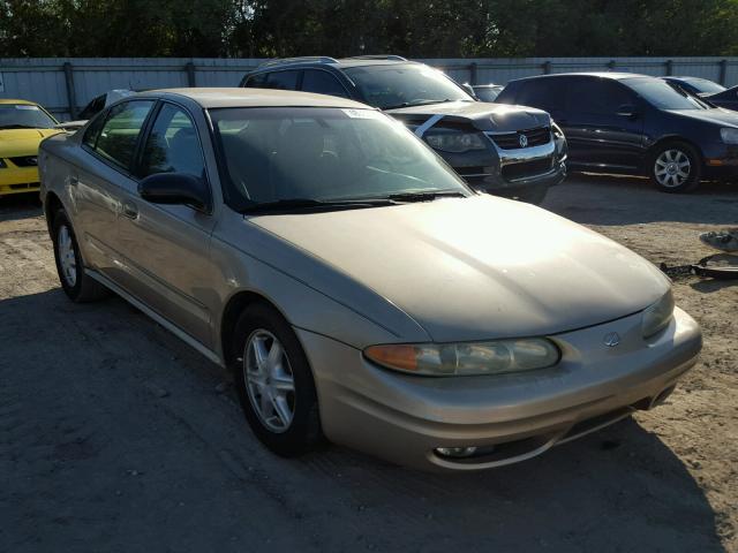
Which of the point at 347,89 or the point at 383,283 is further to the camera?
the point at 347,89

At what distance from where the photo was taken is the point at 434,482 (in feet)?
10.1

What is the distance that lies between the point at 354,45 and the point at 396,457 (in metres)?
28.1

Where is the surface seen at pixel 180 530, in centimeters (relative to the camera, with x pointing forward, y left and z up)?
(276, 70, -95)

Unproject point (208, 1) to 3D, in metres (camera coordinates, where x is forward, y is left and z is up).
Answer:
(25.88, 5.63, 9.62)

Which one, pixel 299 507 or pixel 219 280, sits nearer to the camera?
pixel 299 507

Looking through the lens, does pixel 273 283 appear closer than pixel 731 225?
Yes

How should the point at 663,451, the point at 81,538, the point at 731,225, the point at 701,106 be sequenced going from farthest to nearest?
the point at 701,106
the point at 731,225
the point at 663,451
the point at 81,538

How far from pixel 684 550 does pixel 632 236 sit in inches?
204

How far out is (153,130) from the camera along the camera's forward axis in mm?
4383

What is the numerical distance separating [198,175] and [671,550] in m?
2.72

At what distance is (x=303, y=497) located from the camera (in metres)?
2.97

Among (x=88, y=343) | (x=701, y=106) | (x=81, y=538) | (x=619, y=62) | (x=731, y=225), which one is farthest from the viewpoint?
(x=619, y=62)

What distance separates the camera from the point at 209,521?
2818 millimetres

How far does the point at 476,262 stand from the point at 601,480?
1.04 meters

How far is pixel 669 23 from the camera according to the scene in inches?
1378

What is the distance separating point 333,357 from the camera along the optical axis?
2.80m

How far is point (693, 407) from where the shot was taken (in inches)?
145

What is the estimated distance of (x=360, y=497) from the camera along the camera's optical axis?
2.98 metres

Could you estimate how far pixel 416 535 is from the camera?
2.72 m

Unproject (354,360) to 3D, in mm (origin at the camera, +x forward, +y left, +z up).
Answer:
(2738, 53, -310)

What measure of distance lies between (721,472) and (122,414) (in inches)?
110

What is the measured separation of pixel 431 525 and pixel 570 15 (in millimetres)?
34634
